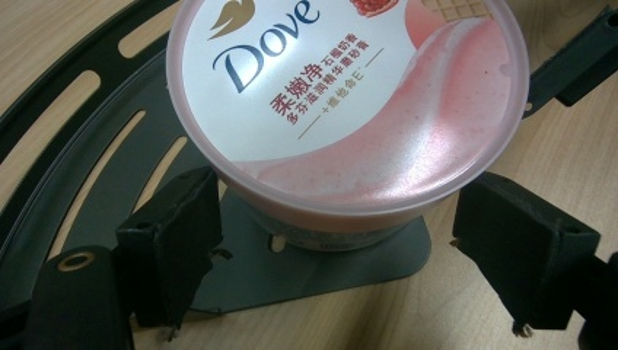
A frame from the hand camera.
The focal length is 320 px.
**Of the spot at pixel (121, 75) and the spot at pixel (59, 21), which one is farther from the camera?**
The spot at pixel (59, 21)

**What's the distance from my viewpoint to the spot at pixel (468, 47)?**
0.076 metres

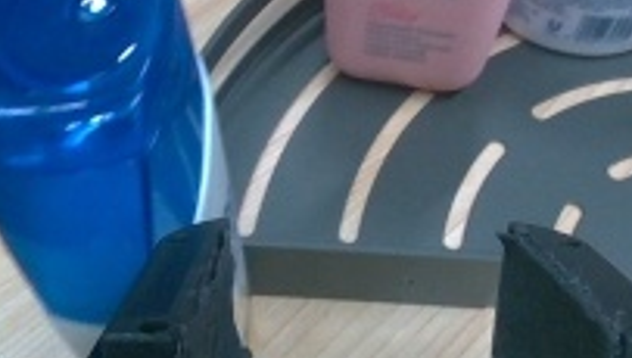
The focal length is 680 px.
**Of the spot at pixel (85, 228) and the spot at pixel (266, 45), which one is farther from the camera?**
The spot at pixel (266, 45)

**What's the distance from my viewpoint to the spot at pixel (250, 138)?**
0.289 metres

